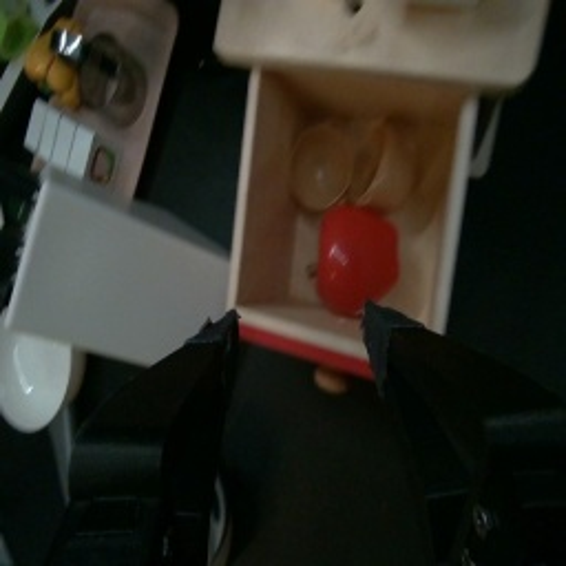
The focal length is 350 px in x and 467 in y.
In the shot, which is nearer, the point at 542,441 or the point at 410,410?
the point at 542,441

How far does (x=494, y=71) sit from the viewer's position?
0.465 ft

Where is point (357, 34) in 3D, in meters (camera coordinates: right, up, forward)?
(0.033, 0.086, 0.159)

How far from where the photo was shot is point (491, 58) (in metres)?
0.14

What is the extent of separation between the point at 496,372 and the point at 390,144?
143 millimetres

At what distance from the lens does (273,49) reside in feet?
0.56

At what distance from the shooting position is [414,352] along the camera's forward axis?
0.332ft

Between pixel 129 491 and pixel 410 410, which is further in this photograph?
pixel 410 410

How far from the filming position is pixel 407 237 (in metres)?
0.22

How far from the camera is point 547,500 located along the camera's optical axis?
0.222ft

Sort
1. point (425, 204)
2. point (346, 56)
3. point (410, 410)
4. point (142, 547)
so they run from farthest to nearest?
1. point (425, 204)
2. point (346, 56)
3. point (410, 410)
4. point (142, 547)

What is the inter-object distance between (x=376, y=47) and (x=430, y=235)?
9.7 cm

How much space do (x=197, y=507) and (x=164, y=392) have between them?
0.107 ft

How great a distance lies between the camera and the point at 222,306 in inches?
9.78

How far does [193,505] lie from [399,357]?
7.1 cm

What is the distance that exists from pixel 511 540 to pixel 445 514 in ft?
0.12

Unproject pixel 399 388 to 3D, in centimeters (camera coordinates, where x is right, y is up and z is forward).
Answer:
(3.9, -2.8, 12.0)

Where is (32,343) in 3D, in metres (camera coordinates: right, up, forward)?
(-0.245, -0.046, 0.334)

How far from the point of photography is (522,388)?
0.08m

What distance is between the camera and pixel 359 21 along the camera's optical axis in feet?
0.52

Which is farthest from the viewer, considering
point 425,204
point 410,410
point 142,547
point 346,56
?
point 425,204

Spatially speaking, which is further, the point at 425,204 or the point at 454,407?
the point at 425,204
